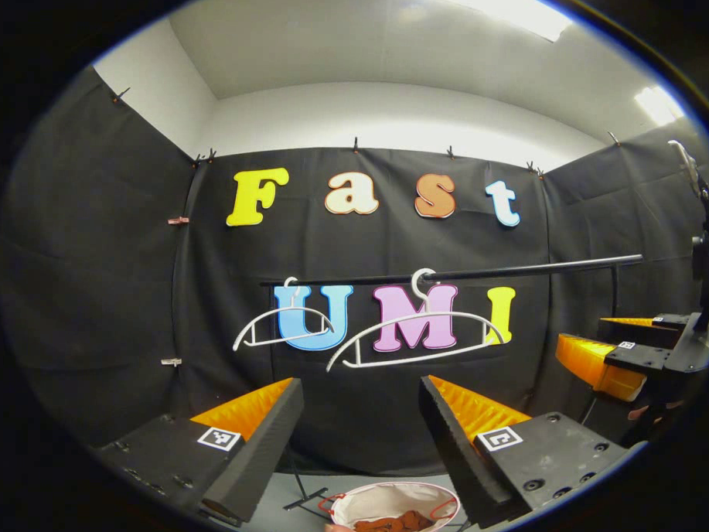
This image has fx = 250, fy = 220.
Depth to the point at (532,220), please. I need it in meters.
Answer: 1.039
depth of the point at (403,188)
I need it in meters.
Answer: 1.116
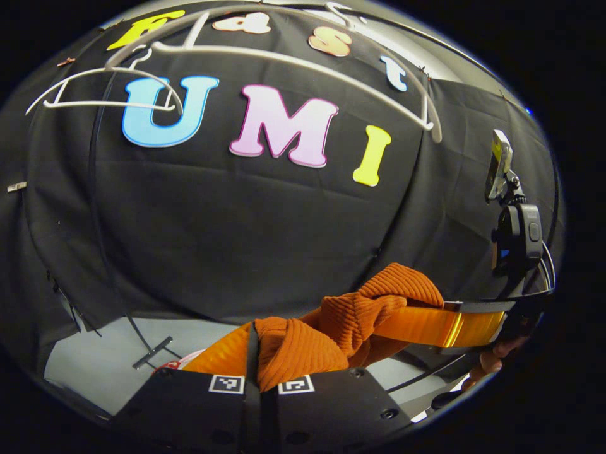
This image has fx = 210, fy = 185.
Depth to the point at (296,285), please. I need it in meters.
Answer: 0.975
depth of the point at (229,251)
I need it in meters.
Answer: 0.724
